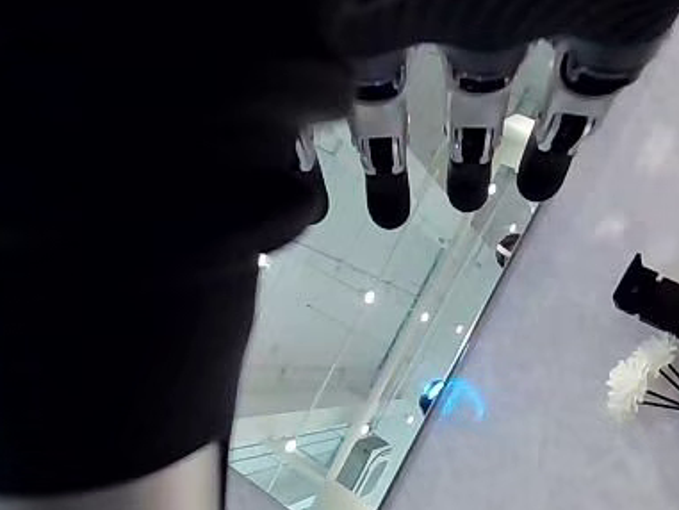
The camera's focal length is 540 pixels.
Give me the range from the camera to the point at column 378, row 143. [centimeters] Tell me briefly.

The range from the camera to the point at column 378, row 143 is 15 cm.

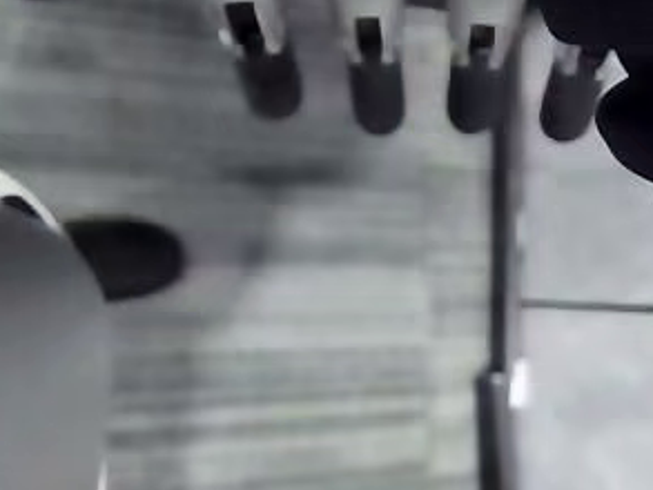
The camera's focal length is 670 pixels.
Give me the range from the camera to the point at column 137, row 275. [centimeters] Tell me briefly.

The range from the camera to the point at column 137, row 275 is 58 cm.

